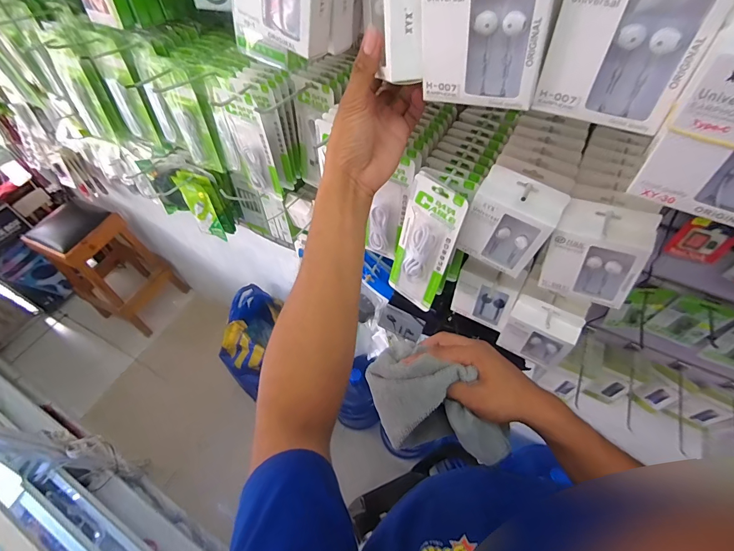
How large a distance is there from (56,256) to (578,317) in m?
1.976

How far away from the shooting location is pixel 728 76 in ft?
0.668

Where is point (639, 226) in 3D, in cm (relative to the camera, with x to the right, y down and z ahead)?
(28.2, -5.1, 38.0)

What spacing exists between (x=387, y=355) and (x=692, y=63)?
0.379 meters

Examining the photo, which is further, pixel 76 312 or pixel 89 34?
pixel 76 312

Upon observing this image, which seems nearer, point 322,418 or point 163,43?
point 322,418

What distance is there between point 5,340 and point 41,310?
219mm

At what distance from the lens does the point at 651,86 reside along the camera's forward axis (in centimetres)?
26.1

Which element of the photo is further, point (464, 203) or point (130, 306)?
point (130, 306)

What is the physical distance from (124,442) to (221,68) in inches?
73.07

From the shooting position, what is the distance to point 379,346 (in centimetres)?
117.9

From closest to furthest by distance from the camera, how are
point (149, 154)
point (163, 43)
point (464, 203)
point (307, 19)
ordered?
point (307, 19)
point (464, 203)
point (163, 43)
point (149, 154)

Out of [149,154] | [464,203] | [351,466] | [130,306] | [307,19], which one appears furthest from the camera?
[130,306]

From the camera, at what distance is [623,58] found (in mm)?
261

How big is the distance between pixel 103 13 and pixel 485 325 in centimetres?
80.4

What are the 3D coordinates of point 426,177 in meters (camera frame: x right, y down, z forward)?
(0.072, -0.119, 0.445)

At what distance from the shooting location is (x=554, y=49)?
26.9 centimetres

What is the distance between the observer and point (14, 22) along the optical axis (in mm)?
773

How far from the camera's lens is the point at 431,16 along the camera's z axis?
28.0 cm

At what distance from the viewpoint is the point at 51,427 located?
143.2 cm

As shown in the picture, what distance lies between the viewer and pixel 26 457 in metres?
1.102

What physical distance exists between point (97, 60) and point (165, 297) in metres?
1.669

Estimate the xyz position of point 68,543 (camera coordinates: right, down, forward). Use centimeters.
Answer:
(-70.0, 62.9, 86.1)
